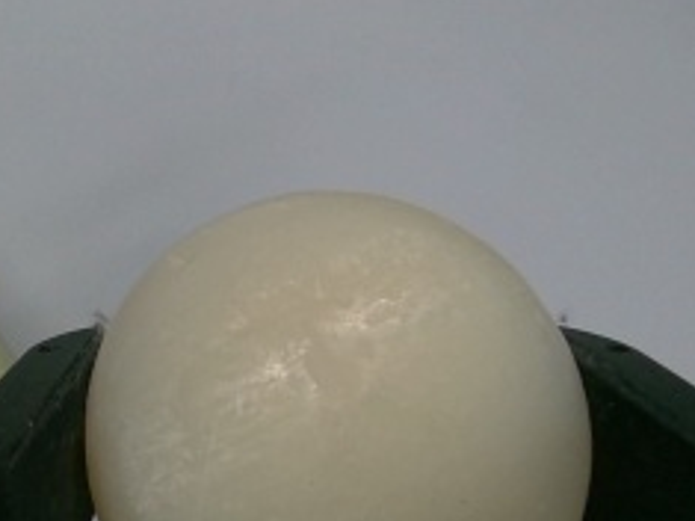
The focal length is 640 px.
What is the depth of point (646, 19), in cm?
27.3
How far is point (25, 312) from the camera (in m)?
0.204
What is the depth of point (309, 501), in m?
0.071
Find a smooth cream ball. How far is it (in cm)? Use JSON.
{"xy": [338, 421], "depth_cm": 7.3}
